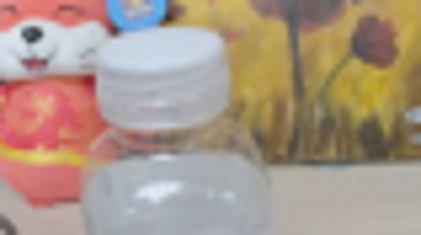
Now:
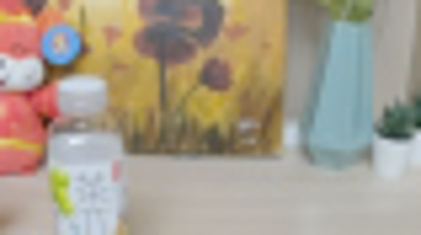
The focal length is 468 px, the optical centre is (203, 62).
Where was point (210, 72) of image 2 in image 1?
[365, 37]
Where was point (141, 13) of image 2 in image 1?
out of view
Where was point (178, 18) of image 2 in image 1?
out of view
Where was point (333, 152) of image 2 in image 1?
out of view
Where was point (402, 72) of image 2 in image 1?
out of view
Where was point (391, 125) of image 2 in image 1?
out of view
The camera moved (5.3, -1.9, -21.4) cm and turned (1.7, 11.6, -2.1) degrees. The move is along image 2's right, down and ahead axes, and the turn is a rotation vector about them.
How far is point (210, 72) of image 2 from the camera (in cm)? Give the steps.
In image 1: (365, 37)
Lens distortion: too large to triangulate
Depth ~ 63.8 cm
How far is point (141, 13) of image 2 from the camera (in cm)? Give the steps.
In image 1: out of view, so can't triangulate
Depth ~ 63.3 cm
